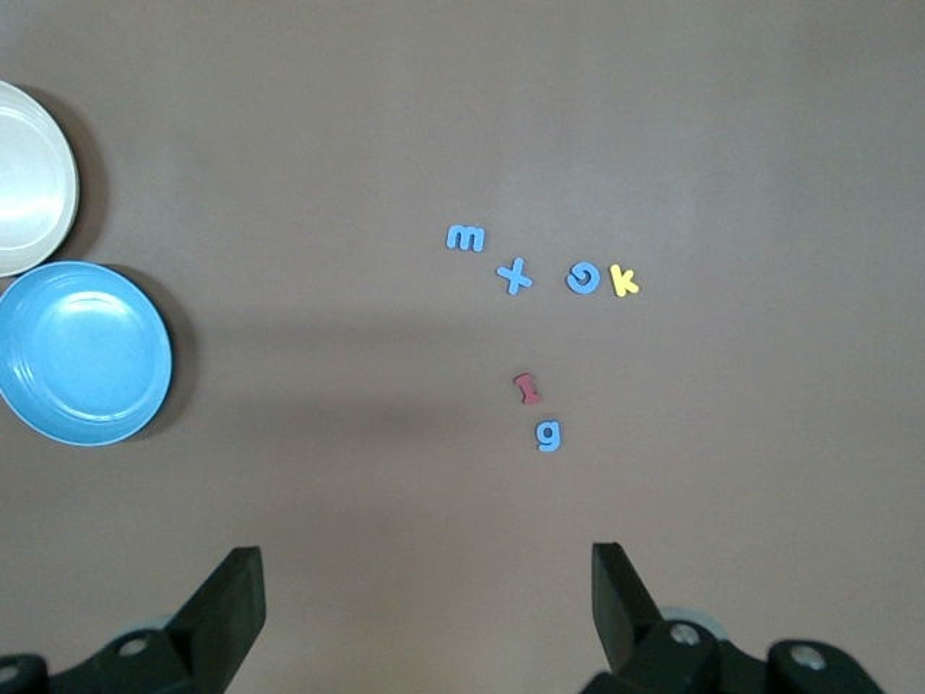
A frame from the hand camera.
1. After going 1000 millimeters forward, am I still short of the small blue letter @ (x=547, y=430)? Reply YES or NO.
NO.
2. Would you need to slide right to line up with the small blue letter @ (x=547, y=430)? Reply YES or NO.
YES.
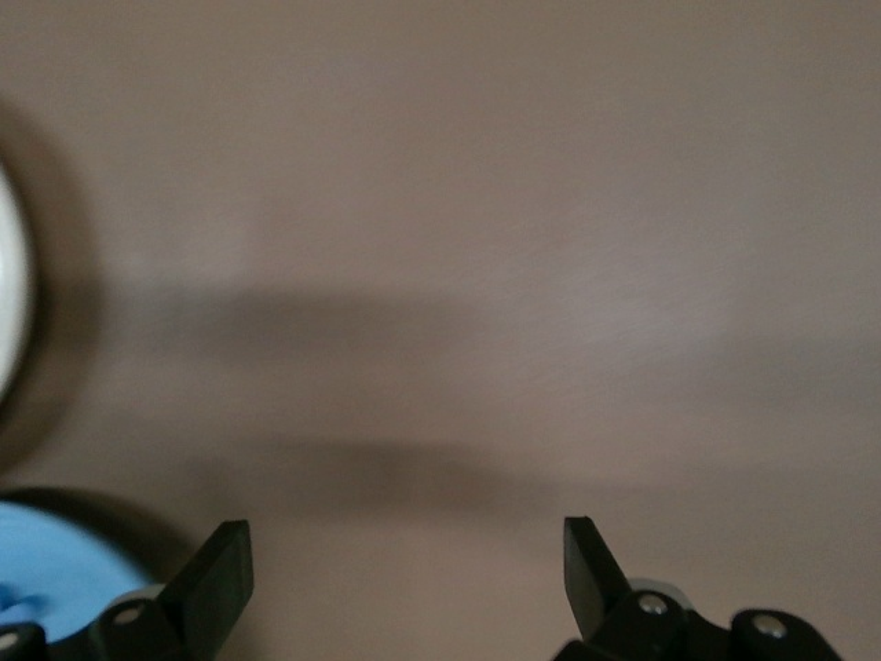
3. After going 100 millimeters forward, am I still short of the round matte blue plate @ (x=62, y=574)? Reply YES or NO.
NO.
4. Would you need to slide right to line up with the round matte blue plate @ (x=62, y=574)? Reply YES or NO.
NO.
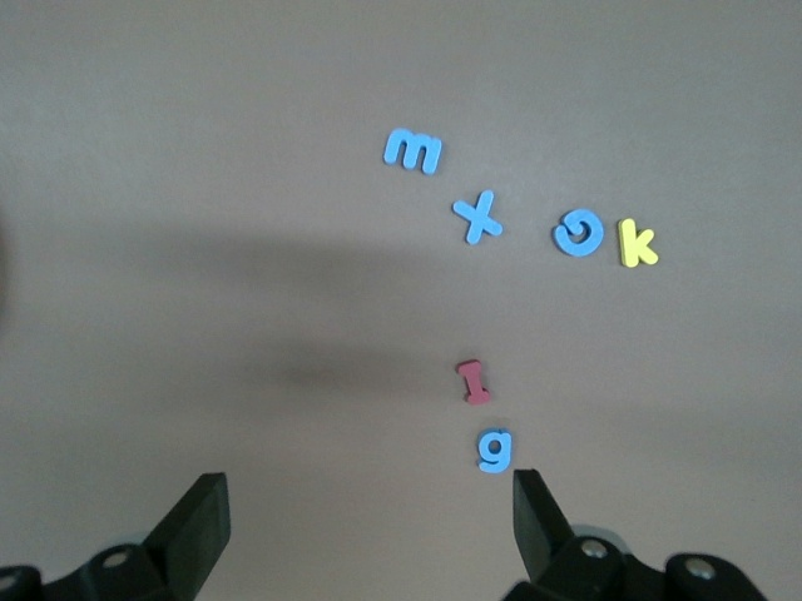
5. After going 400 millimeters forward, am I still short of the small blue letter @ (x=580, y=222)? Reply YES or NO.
NO.
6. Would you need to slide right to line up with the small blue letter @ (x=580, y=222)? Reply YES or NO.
YES.
